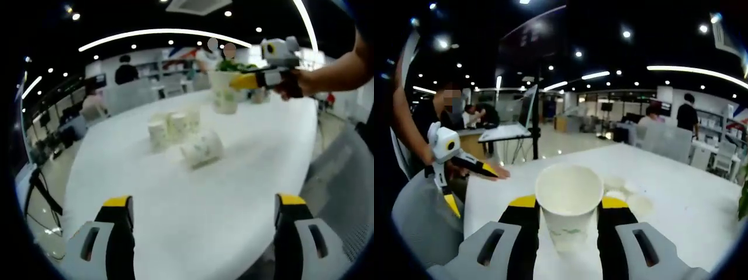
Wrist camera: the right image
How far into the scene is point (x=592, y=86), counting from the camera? 5.345 meters
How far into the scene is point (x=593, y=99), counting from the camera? 5.464 meters
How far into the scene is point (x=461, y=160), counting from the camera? 0.229 meters
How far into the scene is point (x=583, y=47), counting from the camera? 2.636 meters
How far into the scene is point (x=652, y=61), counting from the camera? 2.344 meters
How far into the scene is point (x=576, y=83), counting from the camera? 5.408 meters
